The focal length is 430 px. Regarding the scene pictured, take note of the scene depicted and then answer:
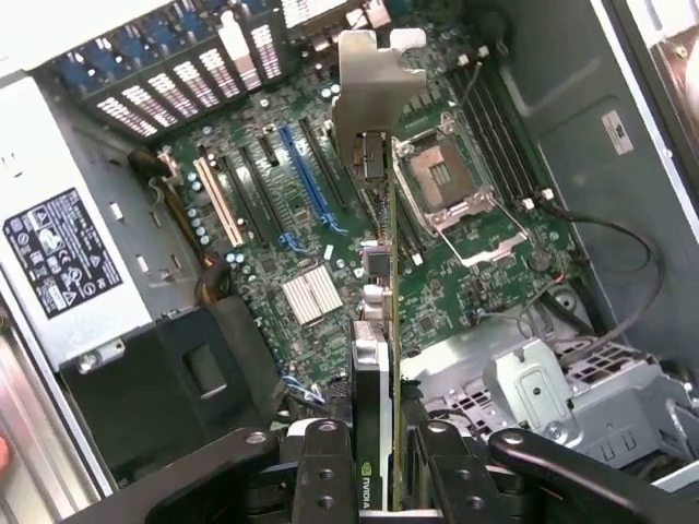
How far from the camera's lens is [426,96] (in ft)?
1.30

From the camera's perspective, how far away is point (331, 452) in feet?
0.31

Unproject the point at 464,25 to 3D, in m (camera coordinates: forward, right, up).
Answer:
(0.403, 0.110, 0.229)

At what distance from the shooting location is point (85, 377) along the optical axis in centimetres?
25.7

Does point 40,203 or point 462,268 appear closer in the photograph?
point 40,203

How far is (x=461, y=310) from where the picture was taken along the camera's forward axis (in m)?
0.41

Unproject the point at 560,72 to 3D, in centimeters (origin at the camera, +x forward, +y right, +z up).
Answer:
(32.9, 16.4, 15.1)

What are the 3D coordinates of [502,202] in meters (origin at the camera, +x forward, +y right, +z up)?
(0.408, 0.147, 0.062)

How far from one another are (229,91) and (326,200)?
127mm

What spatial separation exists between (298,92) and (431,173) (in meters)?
0.15

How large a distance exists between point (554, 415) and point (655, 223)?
0.16 meters

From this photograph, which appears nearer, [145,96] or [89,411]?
[89,411]

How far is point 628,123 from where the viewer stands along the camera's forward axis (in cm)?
28.7

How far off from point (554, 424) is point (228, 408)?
9.73 inches

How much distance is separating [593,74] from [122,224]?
33.7 cm

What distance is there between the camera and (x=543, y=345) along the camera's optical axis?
33.1 centimetres

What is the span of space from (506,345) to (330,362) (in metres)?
0.17

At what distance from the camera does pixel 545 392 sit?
33.2 centimetres

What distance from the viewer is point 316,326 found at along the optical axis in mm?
406

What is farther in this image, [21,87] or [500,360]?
[500,360]

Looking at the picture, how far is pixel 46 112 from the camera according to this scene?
25.4 cm

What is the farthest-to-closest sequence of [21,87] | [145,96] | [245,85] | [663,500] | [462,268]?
1. [462,268]
2. [245,85]
3. [145,96]
4. [21,87]
5. [663,500]

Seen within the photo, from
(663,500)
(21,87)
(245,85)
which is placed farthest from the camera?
(245,85)
